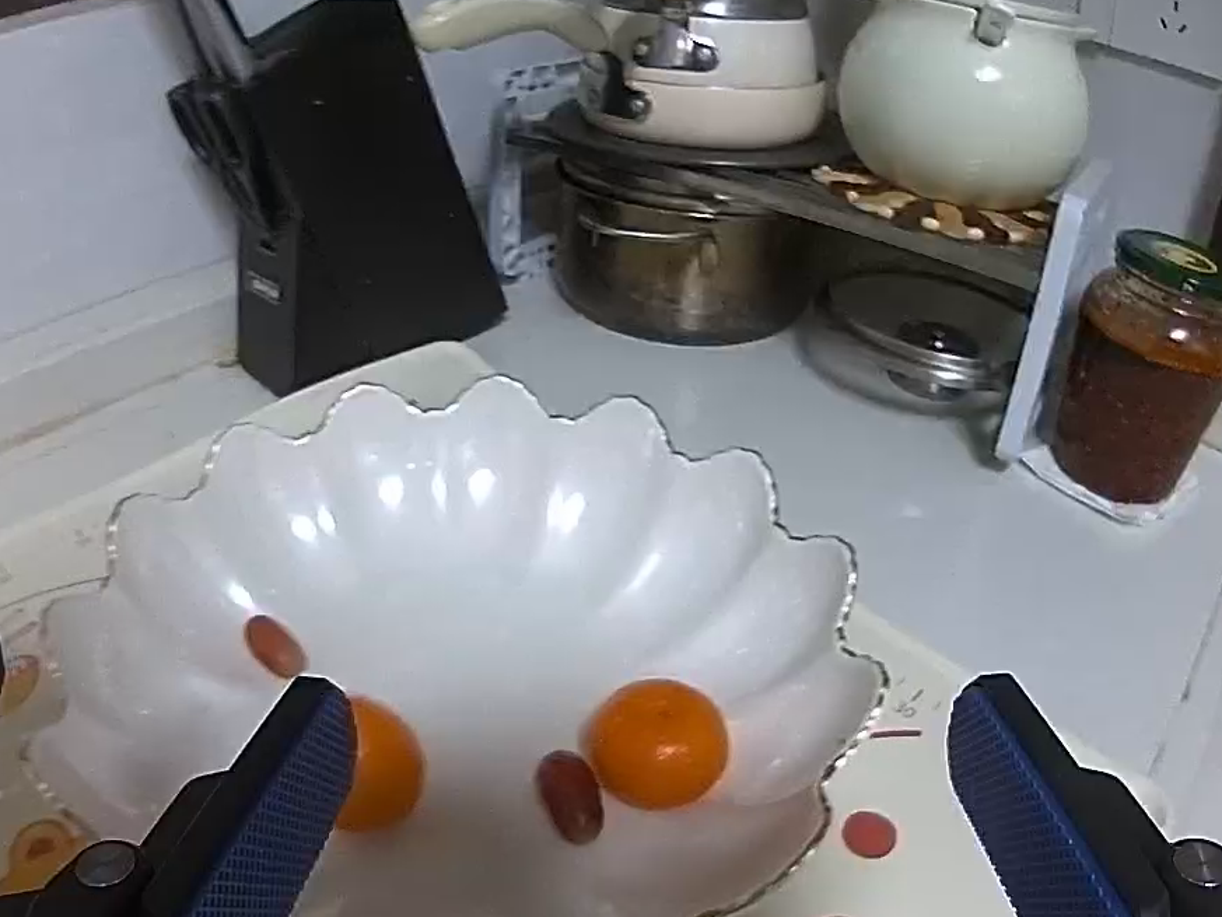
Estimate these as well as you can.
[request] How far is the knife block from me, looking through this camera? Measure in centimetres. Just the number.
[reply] 48.1
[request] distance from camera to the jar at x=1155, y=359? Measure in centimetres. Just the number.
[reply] 40.8
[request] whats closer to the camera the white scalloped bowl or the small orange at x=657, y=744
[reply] small orange
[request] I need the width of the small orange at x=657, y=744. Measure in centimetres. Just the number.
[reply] 4.5
